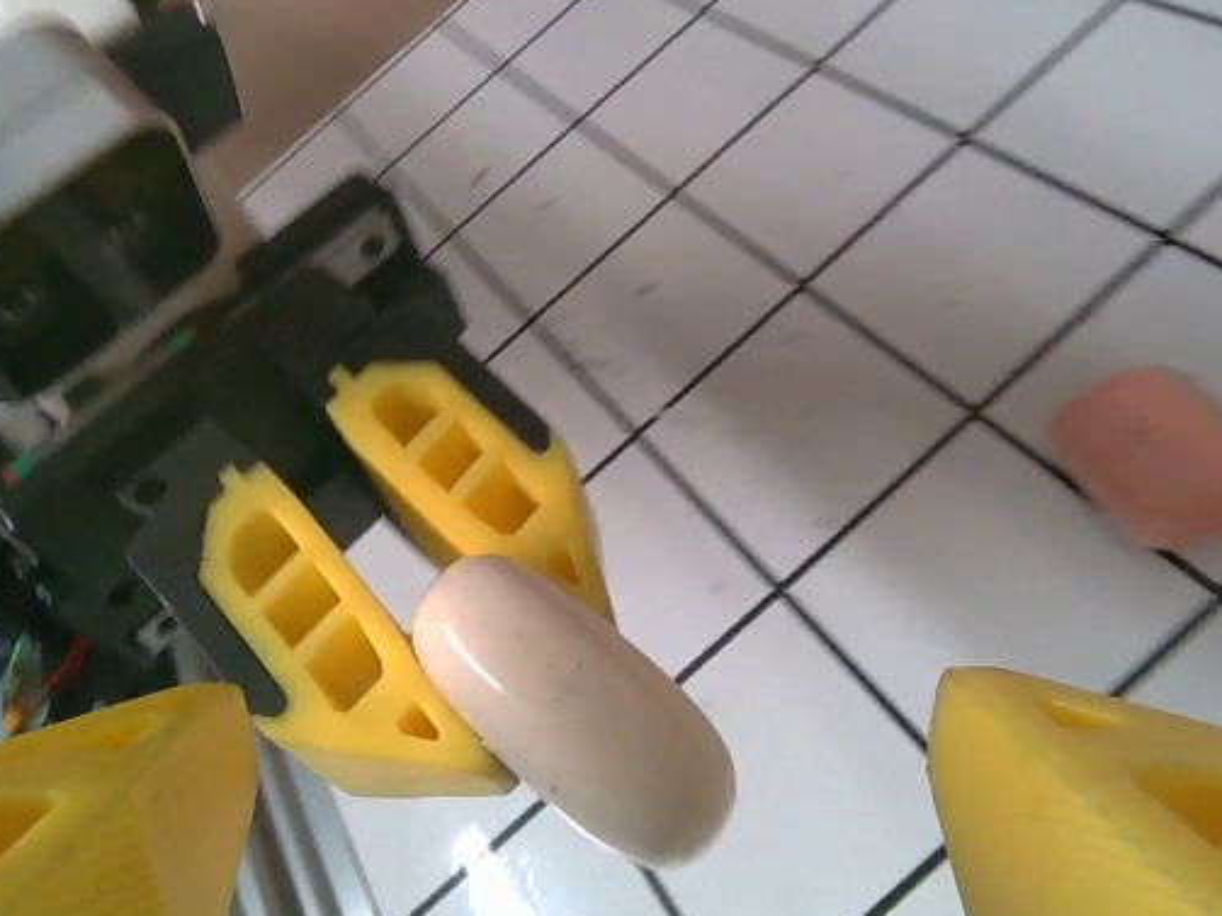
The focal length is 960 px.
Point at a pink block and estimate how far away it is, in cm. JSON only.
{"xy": [1140, 440], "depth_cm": 31.2}
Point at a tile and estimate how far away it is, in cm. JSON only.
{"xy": [985, 567], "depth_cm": 33.2}
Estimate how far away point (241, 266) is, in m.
0.19
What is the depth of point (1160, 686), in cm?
29.1
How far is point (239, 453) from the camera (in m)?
0.16
